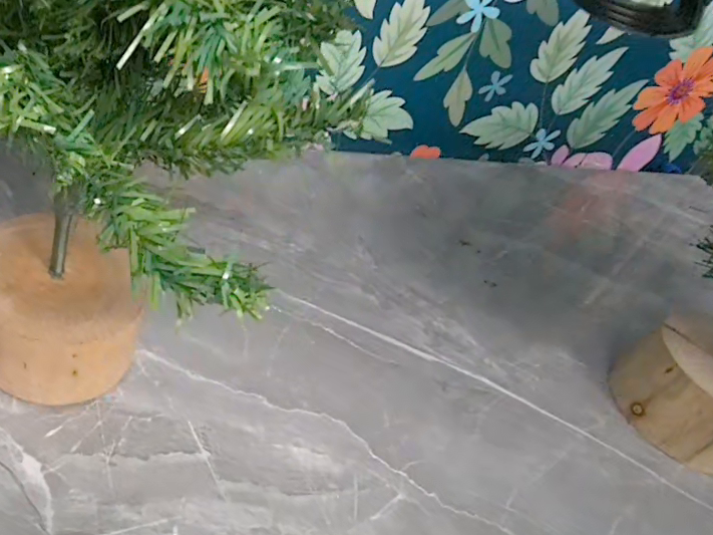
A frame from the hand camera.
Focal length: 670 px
Prompt: How far into the scene is pixel 156,258, counting from the camera?
Options: 26 centimeters | 13 centimeters | 52 centimeters | 104 centimeters
Response: 26 centimeters

Prompt: What distance is there between pixel 560,57 and pixel 516,63?
Options: 2 centimeters | 1 centimeter | 4 centimeters
Response: 4 centimeters

Prompt: Which lies at a shorter distance from the camera: pixel 154,372 or pixel 56,136?
Options: pixel 56,136 | pixel 154,372
Response: pixel 56,136

Prompt: What's the z-distance of pixel 663,505 from the camera?
Options: 26 centimeters | 52 centimeters
Response: 52 centimeters

Prompt: Depth reading at pixel 516,63?
Options: 75 centimeters | 125 centimeters | 209 centimeters | 349 centimeters
Response: 75 centimeters

Prompt: Identify whichever of pixel 560,57 and pixel 341,231 lies farther from the camera.
Options: pixel 341,231 | pixel 560,57
Response: pixel 560,57

